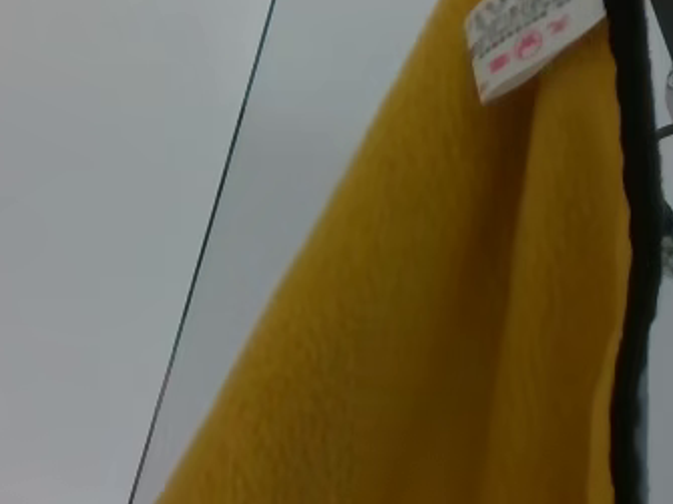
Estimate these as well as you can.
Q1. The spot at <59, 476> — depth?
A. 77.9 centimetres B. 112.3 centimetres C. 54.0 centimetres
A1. A.

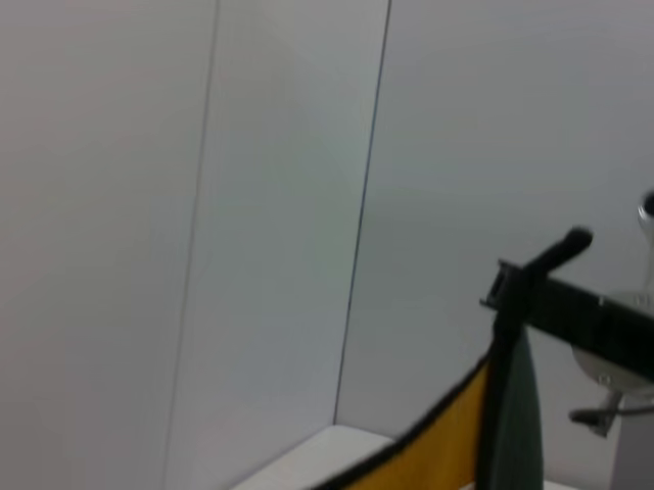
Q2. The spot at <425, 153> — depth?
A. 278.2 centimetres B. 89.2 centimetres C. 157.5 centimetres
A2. B.

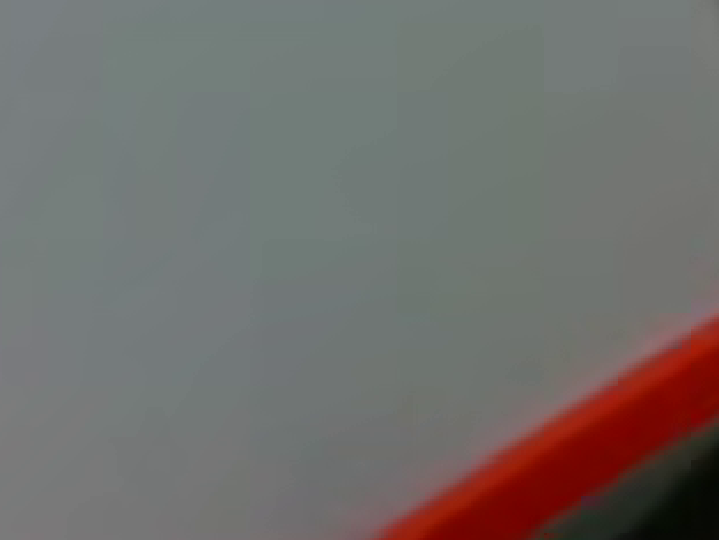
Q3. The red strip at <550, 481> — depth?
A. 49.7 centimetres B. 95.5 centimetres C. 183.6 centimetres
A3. A.

